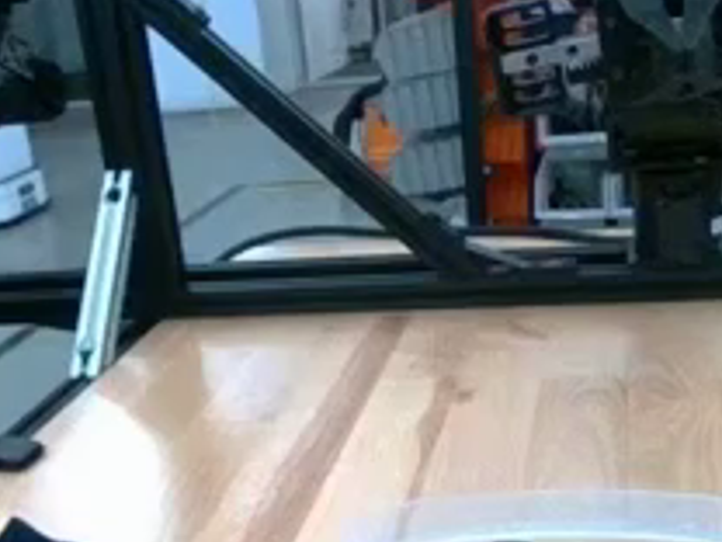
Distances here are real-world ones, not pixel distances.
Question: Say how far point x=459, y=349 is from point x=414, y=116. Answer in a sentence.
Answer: The vector from point x=459, y=349 to point x=414, y=116 has a length of 219.1 centimetres.

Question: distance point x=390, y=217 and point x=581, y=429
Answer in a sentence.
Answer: Point x=581, y=429 lies at a distance from point x=390, y=217 of about 24.7 centimetres.

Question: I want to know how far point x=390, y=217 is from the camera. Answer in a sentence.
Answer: The range from the camera to point x=390, y=217 is 74.5 centimetres.

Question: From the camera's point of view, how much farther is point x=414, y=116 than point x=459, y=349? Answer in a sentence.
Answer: Relative to point x=459, y=349, point x=414, y=116 is further back by 214.9 centimetres.

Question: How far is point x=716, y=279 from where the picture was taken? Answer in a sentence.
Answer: Seen from the camera, point x=716, y=279 lies at a depth of 70.0 centimetres.

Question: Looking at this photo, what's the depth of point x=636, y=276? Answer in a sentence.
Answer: From the lens, point x=636, y=276 is about 71.2 centimetres away.

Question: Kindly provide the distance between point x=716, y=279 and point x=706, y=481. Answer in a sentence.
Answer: Taking depth into account, point x=716, y=279 and point x=706, y=481 are 25.0 centimetres apart.

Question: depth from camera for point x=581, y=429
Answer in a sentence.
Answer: The distance between the lens and point x=581, y=429 is 54.4 centimetres.

